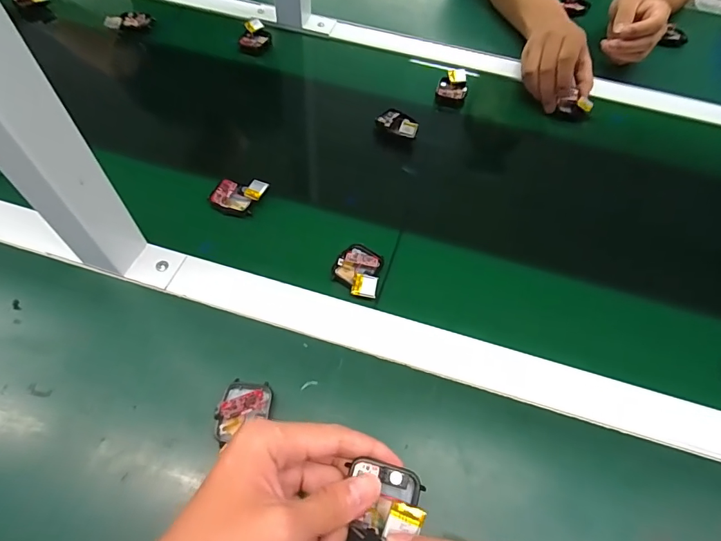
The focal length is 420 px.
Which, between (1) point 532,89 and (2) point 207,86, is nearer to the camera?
(1) point 532,89

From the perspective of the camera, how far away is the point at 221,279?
39.4 cm

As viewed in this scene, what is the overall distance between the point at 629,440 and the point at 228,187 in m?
0.415

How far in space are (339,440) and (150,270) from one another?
0.238 m

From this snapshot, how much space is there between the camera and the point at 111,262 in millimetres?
352

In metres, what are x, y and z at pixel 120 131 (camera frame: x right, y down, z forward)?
(-0.583, -0.336, 1.023)

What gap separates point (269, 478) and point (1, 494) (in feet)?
0.677

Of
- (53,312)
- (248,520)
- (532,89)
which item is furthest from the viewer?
(532,89)

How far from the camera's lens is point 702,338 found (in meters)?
0.396

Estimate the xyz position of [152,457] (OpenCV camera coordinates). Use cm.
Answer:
(-14.7, 13.2, 29.8)

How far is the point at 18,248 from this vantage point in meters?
0.373

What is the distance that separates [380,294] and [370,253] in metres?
0.040

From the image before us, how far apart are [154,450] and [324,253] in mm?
210

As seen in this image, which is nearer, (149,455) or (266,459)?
(266,459)

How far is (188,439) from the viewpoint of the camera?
1.005 ft

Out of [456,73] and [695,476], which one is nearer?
[695,476]

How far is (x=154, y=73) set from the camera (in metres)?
1.017

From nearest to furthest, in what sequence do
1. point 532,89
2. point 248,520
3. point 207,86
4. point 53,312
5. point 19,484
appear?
point 248,520, point 19,484, point 53,312, point 532,89, point 207,86

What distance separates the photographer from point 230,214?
0.418 metres

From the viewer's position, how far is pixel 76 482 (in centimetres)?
29.1

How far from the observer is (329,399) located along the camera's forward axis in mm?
329

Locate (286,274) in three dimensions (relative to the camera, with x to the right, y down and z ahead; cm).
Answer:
(-6.7, 0.4, 38.3)

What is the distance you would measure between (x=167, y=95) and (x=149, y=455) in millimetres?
1014
